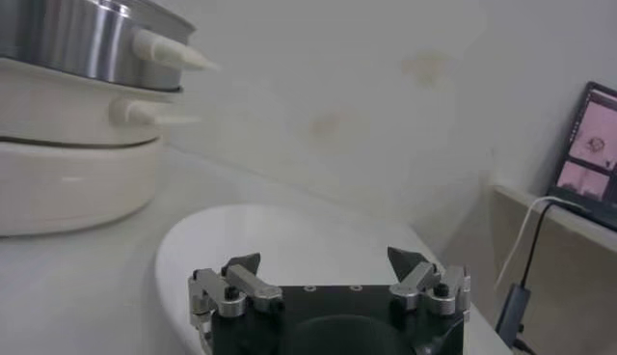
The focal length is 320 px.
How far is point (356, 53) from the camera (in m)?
0.633
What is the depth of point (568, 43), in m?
0.651
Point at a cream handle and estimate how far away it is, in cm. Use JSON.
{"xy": [159, 49], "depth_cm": 26.8}
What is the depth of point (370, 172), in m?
0.694
